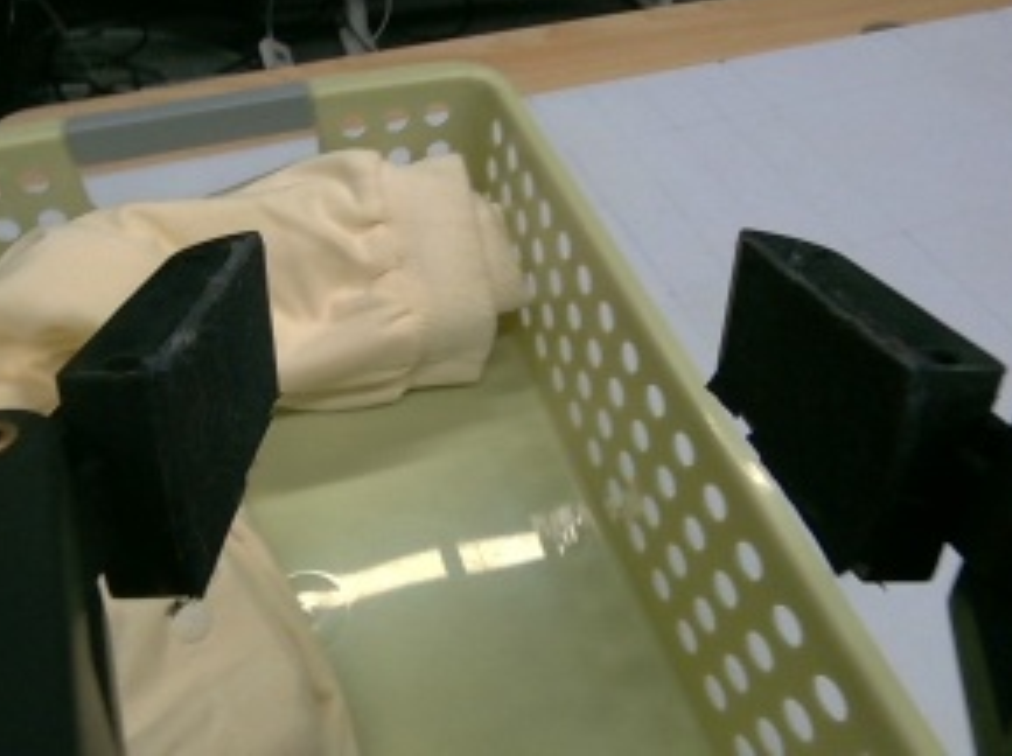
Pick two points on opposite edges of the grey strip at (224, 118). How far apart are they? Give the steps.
Physical size: about 7.6 cm
Opposite edges: (72, 143), (310, 105)
Apparent size = sqrt((310 - 72)^2 + (143 - 105)^2) = 241 px
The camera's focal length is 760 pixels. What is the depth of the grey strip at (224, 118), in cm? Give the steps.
Distance = focal length * physical size / apparent size = 760 * 7.6 / 241 = 24.0 cm
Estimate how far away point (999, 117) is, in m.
0.41
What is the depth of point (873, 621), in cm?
22.8
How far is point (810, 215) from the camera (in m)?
0.35
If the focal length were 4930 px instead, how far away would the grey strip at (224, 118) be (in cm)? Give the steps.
Distance = focal length * physical size / apparent size = 4930 * 7.6 / 241 = 155.5 cm
